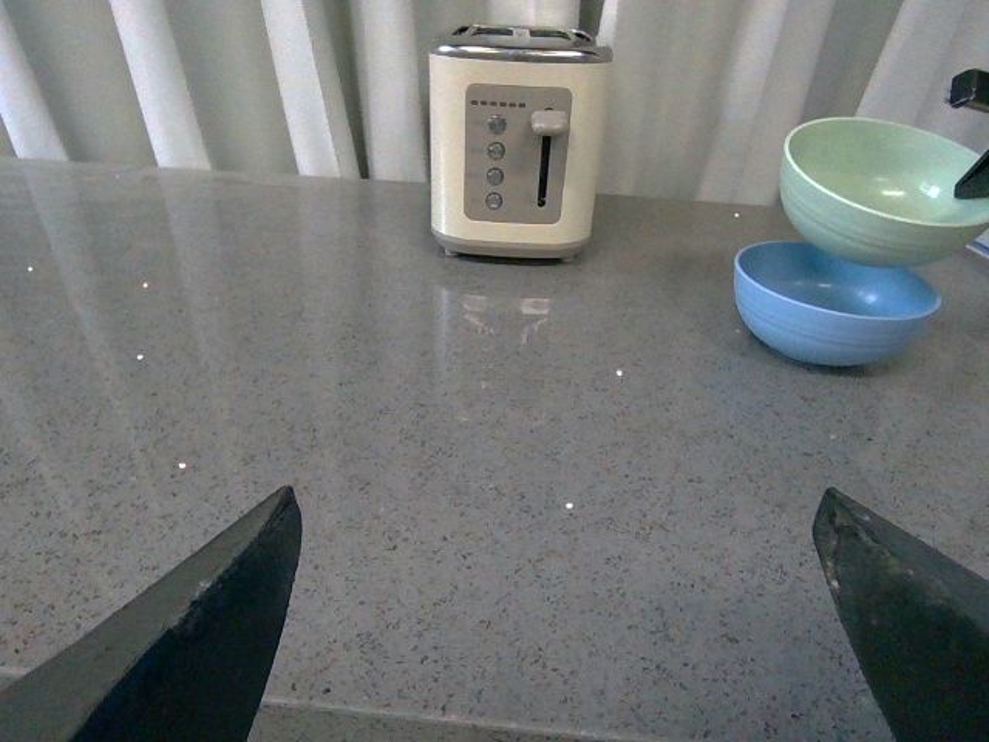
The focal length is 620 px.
fingers to the blue bowl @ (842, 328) forward along the gripper's axis = 0.281 m
sideways alignment to the blue bowl = right by 0.217 m
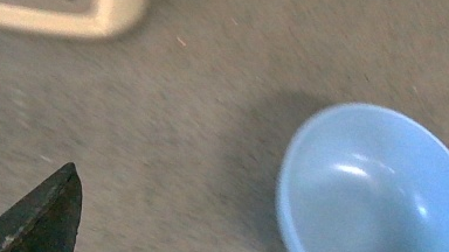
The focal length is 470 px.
fingers to the blue bowl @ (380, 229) forward along the gripper's axis = 0.156 m
sideways alignment to the blue bowl = right by 0.102 m
